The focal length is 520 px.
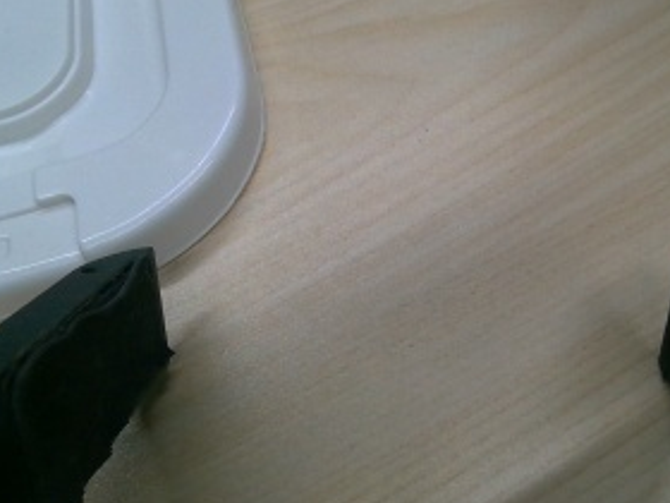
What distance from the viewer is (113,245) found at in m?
0.100

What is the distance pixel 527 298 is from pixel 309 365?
45 mm

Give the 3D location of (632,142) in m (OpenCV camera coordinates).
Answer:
(0.069, -0.025, 0.116)

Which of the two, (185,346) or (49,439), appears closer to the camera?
(49,439)

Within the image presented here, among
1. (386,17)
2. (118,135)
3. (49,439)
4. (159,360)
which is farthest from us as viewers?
(386,17)

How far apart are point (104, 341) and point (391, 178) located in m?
0.067

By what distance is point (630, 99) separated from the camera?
0.397 feet

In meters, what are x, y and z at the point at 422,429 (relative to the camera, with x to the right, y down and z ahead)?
(0.016, 0.032, 0.093)

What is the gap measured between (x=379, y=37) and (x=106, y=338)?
0.100 meters

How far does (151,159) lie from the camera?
0.346 feet

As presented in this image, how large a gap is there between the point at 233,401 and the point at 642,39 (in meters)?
0.132

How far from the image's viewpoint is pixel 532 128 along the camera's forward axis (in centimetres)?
11.9

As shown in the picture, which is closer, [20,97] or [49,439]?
[49,439]

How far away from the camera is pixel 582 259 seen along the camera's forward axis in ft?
0.342

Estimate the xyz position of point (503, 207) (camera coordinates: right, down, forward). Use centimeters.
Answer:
(3.7, -1.0, 11.1)

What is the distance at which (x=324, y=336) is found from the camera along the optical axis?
101mm

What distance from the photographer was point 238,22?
0.124 meters

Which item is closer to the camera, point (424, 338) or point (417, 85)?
point (424, 338)

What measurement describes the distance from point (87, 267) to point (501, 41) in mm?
110

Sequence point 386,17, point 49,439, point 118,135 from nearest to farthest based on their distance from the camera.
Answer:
point 49,439, point 118,135, point 386,17

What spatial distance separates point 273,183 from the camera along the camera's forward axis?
0.382 ft

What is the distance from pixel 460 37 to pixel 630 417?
9.8cm

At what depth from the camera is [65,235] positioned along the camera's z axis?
0.328ft
